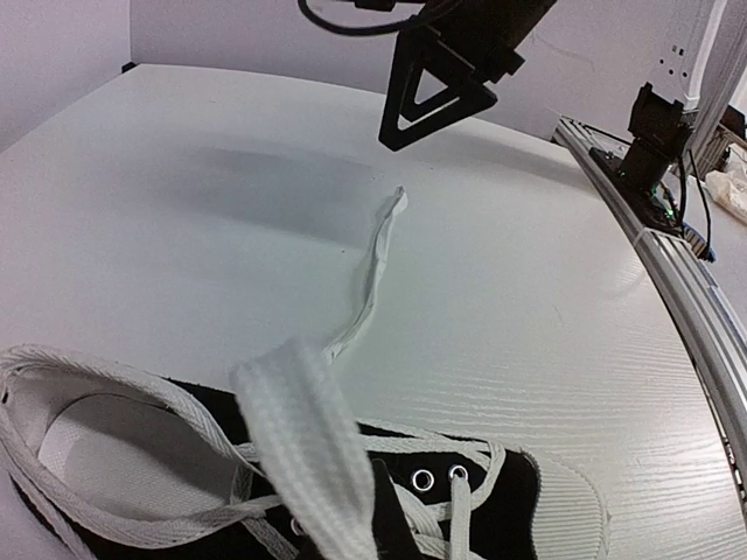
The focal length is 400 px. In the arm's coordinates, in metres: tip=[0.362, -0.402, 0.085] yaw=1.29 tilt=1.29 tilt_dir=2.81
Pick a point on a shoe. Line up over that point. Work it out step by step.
Shoe: at (135, 463)
Where the gripper would land: (331, 532)
Error right in the image ≈ -0.077 m
Error up in the image ≈ 0.007 m
Image right, in the arm's axes = (cos(yaw), sin(yaw)) = (cos(1.29), sin(1.29)) = (0.277, 0.961)
Image up, in the arm's axes = (-sin(yaw), cos(yaw)) = (-0.961, 0.277)
Move = error right · image right + error up · image up = -0.077 · (0.277, 0.961) + 0.007 · (-0.961, 0.277) = (-0.028, -0.072) m
New position = tip + move = (0.362, -0.402) + (-0.028, -0.072) = (0.334, -0.474) m
Distance to move = √((-0.028)² + (-0.072)²) = 0.077 m
Lined up before moving (within 0.02 m)? 0.077 ≥ 0.02, so no
